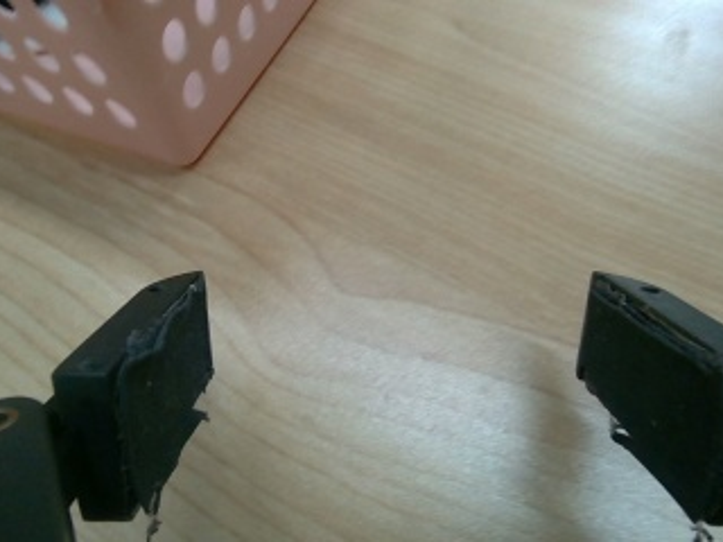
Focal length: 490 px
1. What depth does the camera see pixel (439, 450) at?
~4.3 inches
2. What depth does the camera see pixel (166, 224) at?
~5.6 inches
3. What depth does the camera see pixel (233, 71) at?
~5.8 inches
